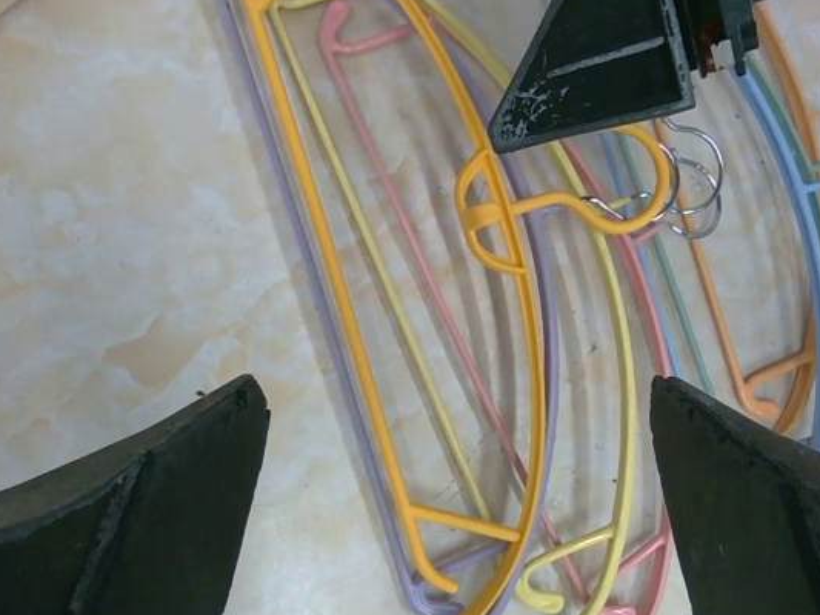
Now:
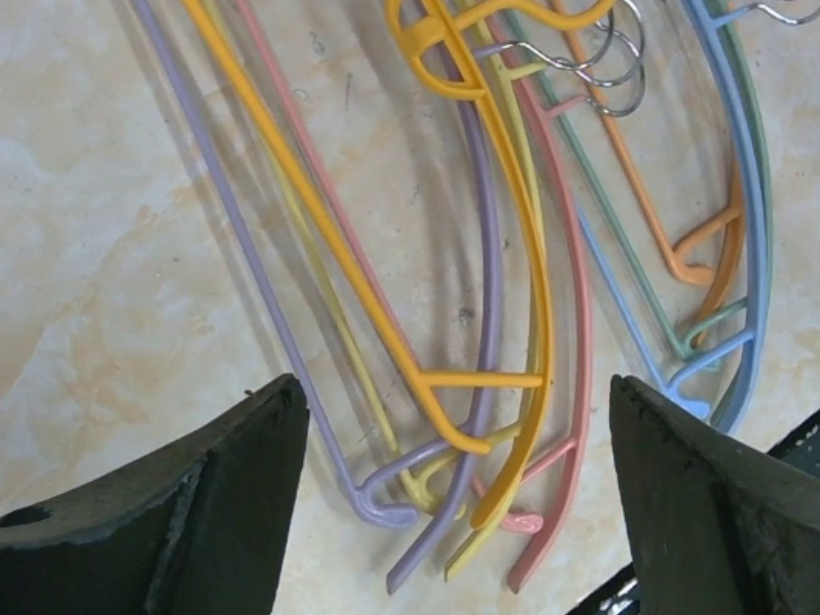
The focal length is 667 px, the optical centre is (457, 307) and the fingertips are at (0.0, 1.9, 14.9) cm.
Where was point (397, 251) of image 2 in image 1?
[498, 335]
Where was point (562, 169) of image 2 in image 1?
[650, 291]
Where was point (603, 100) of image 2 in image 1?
[693, 228]
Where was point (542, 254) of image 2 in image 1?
[628, 361]
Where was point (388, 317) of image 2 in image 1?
[478, 391]
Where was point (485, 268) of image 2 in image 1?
[569, 364]
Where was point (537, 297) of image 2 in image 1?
[617, 397]
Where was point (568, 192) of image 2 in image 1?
[655, 312]
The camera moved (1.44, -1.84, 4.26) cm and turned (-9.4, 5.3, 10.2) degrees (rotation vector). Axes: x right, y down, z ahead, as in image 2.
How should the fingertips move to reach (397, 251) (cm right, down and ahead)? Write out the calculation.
Same point in image 1: (498, 335)
Lens distortion: small
Without the rotation = (498, 335) rotated by (9.4, -5.3, -10.2) degrees = (431, 223)
Parallax in x = 431 − 397 = 34 px
Pixels from centre = 431 − 457 = -26 px
Depth = (focal length × move right − pixels from centre × move ahead) ÷ parallax = (667 × 1.44 − (-26) × 4.26) ÷ 34 = (960.48 − (-110.76)) ÷ 34 = 1071.24 ÷ 34 = 31.5 cm
Right of the camera = (x − centre x) × depth ÷ focal length = (397 − 457) × 31.5 ÷ 667 = -2.8 cm
Down from the camera = (y − centre y) × depth ÷ focal length = (251 − 307) × 31.5 ÷ 667 = -2.6 cm
From the fingertips = (right, down, depth) − fingertips = (-2.8, -2.6, 31.5) − (0.0, 1.9, 14.9) = (-2.8, -4.5, 16.6) cm
Would closing now pinch that exact spot? no
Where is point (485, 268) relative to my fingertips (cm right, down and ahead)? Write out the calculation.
Same point in image 1: (569, 364)
Lens distortion: small
Without the rotation = (569, 364) rotated by (9.4, -5.3, -10.2) degrees = (505, 240)
Parallax in y = 240 − 268 = -28 px
Pixels from centre = 240 − 307 = -67 px
Depth = (focal length × move down − pixels from centre × move ahead) ÷ parallax = (667 × (-1.84) − (-67) × 4.26) ÷ (-28) = (-1227.28 − (-285.42)) ÷ (-28) = -941.86 ÷ (-28) = 33.6 cm
Right of the camera = (x − centre x) × depth ÷ focal length = (485 − 457) × 33.6 ÷ 667 = 1.4 cm
Down from the camera = (y − centre y) × depth ÷ focal length = (268 − 307) × 33.6 ÷ 667 = -2.0 cm
From the fingertips = (right, down, depth) − fingertips = (1.4, -2.0, 33.6) − (0.0, 1.9, 14.9) = (1.4, -3.9, 18.7) cm
Would closing now pinch that exact spot? no
